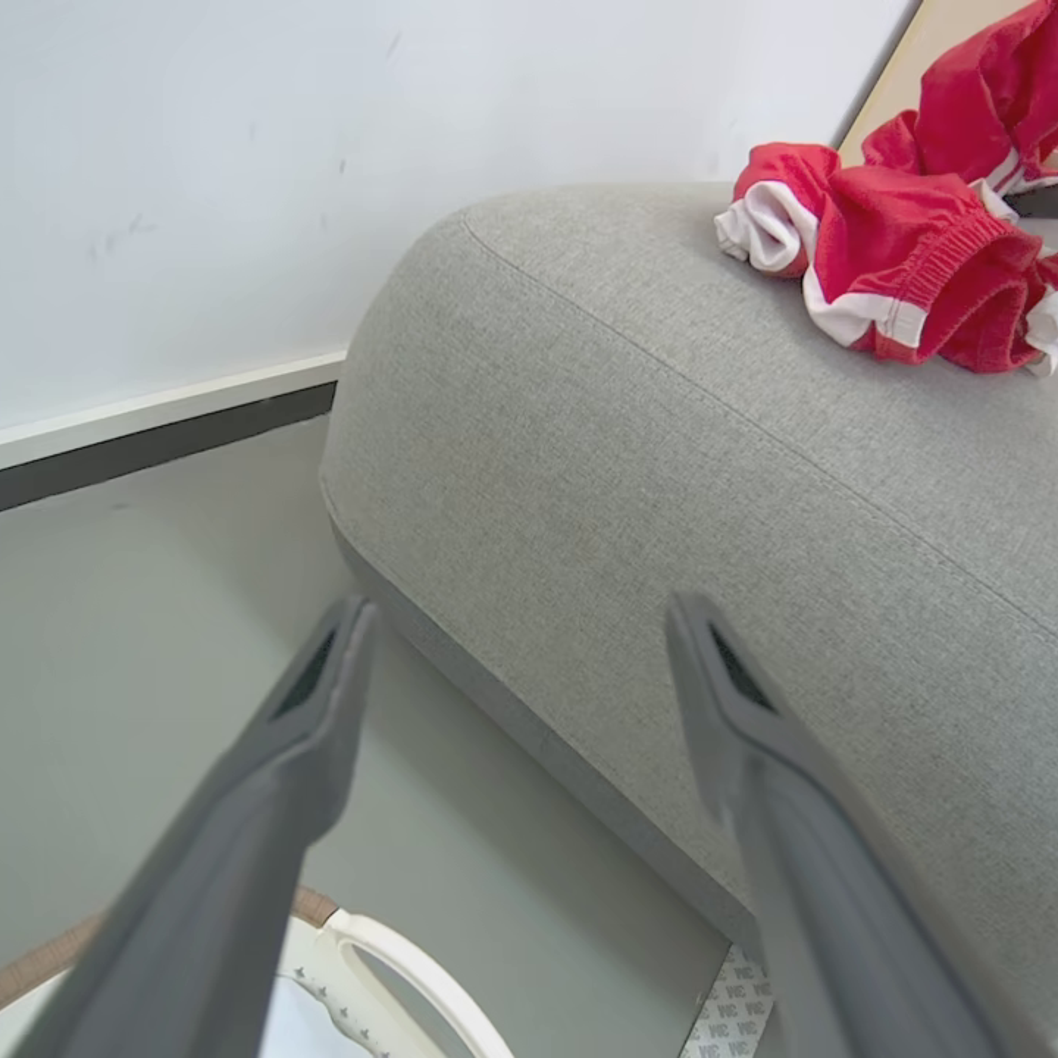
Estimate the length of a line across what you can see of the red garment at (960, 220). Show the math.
True size ≈ 15.1 cm
Opposite edges: (904, 113), (1034, 360)
Size in pixels = sqrt((1034 - 904)^2 + (360 - 113)^2) = 279 px
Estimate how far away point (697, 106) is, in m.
0.938
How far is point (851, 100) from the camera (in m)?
1.348
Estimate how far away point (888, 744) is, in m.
0.318
